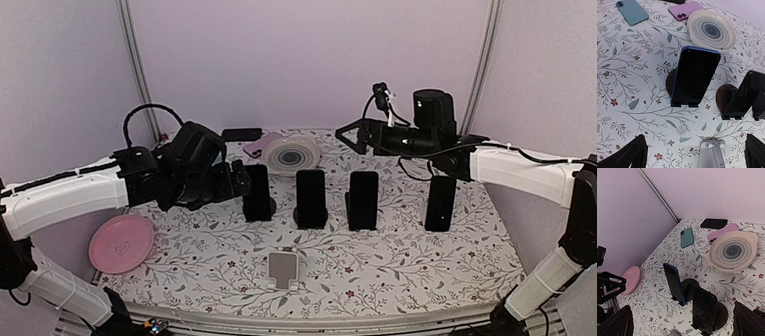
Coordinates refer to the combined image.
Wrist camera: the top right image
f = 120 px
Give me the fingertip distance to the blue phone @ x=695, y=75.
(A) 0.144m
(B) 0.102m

(A) 0.144m

